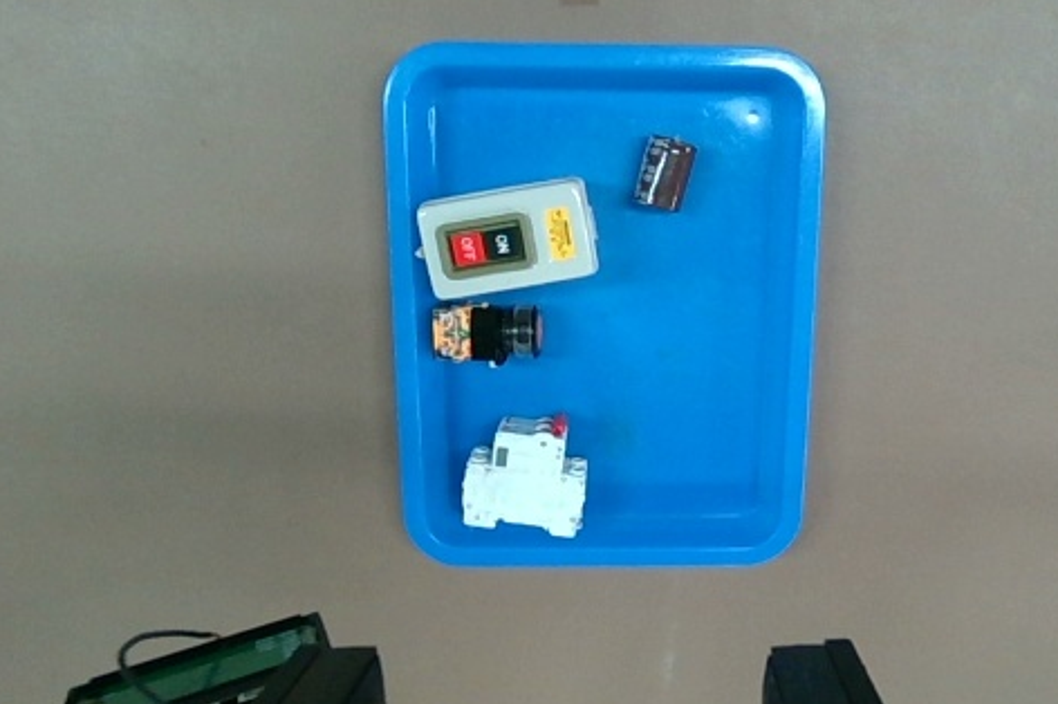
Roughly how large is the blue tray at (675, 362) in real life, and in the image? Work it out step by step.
Physical size: about 33.0 cm
Opposite edges: (604, 45), (604, 563)
Size in the image = 563 - 45 = 518 px
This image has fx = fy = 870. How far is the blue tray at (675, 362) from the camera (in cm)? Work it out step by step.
Distance = focal length * physical size / size in the image = 870 * 33.0 / 518 = 55.4 cm
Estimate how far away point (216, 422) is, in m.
0.583
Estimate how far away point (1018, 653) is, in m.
0.643
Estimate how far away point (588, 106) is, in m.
0.543
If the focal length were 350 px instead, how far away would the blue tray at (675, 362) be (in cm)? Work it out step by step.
Distance = focal length * physical size / size in the image = 350 * 33.0 / 518 = 22.3 cm
